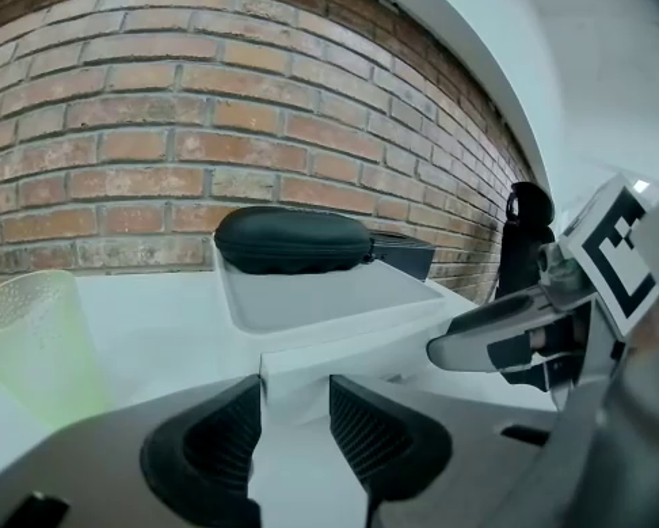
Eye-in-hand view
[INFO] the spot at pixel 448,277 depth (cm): 79.7
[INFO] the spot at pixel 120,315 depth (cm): 16.3
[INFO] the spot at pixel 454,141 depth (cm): 56.1
